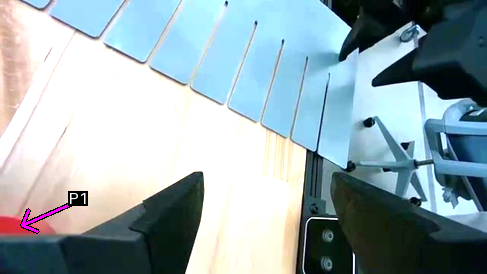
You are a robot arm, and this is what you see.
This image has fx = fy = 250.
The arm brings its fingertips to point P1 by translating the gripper 12cm left, 2cm down and 0cm back.
